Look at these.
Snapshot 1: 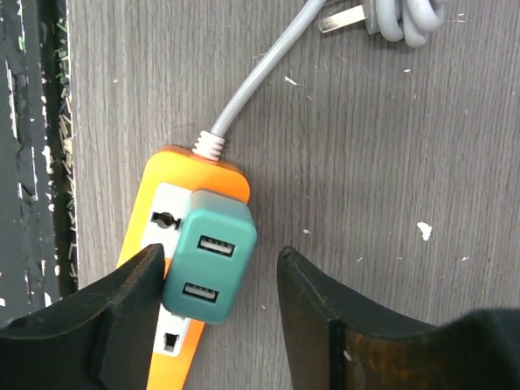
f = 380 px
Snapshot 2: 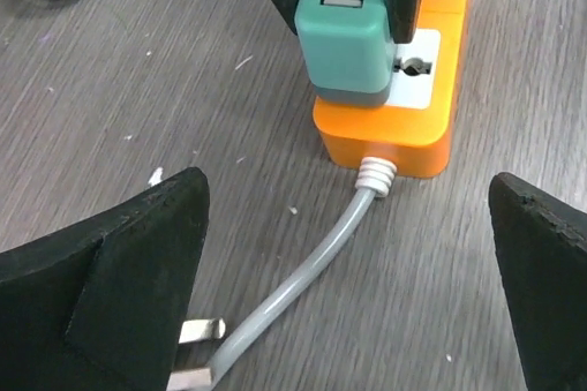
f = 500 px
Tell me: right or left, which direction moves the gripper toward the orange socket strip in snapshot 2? right
